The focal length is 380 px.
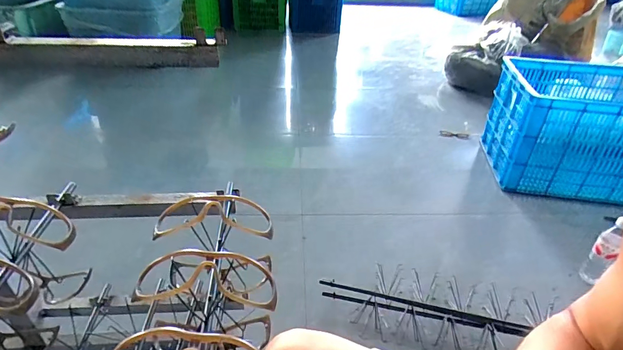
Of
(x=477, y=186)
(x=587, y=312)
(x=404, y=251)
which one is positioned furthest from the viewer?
(x=477, y=186)

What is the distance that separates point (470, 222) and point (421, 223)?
172mm

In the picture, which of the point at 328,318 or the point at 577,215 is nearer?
the point at 328,318

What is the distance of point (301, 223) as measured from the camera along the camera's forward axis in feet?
4.02

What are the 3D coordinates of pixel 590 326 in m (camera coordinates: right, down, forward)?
(0.227, 0.123, 0.313)

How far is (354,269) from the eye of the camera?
1062mm

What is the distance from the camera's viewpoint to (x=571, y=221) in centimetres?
130.2

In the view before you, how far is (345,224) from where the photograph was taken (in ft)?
3.98

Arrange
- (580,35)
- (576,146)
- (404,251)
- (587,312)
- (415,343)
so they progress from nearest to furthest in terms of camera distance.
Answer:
(587,312) < (415,343) < (404,251) < (576,146) < (580,35)

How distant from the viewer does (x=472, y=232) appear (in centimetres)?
124.4

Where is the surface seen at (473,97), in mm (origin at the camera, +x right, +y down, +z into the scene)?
(962, -458, 2276)

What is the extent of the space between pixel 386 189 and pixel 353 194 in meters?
0.14

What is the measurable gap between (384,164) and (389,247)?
42.6 cm

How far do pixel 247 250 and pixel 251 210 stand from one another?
185 mm

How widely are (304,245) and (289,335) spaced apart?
2.280 feet

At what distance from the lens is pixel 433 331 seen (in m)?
0.89

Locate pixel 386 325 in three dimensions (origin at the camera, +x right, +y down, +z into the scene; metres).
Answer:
(0.177, 0.354, 0.903)

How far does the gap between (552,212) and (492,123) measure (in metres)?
0.43

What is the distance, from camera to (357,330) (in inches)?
35.58

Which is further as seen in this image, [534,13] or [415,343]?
[534,13]

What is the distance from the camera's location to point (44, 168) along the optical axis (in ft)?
5.21

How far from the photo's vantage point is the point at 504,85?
1.51 metres

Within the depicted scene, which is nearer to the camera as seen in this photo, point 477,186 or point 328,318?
point 328,318
